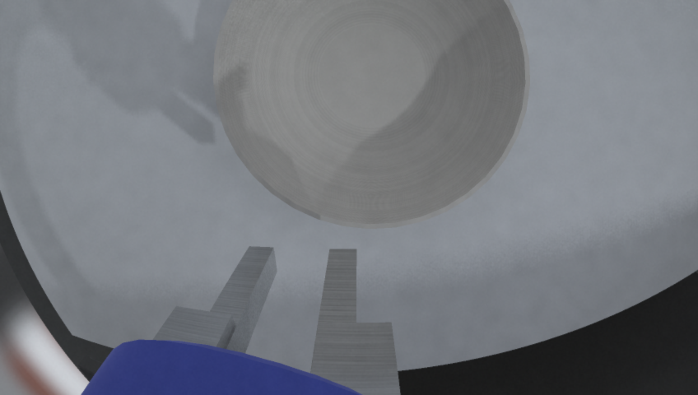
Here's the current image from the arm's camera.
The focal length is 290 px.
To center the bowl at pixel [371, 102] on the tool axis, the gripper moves 36 mm right and 72 mm up.
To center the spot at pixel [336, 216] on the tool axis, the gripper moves 15 mm right and 12 mm up.
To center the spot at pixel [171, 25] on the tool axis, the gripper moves 117 mm left and 143 mm up.
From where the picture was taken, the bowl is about 183 mm away.
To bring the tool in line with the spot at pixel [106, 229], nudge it left.
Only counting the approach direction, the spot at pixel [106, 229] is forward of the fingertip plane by 91 mm.
